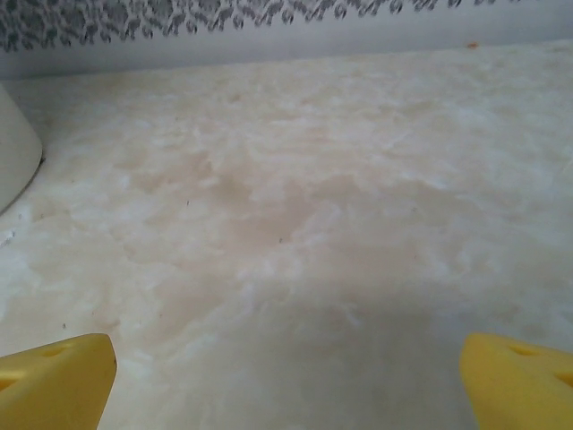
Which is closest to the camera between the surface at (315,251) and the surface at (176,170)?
the surface at (315,251)
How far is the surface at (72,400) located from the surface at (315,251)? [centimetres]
16.7 cm
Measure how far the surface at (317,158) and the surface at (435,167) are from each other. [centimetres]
9.2 cm
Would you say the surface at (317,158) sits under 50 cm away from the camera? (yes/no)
yes
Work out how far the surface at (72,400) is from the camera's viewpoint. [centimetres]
7.7 cm
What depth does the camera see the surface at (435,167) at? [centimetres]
26.5 cm
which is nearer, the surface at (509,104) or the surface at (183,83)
the surface at (509,104)
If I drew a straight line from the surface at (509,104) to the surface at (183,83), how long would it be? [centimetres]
34.1 cm
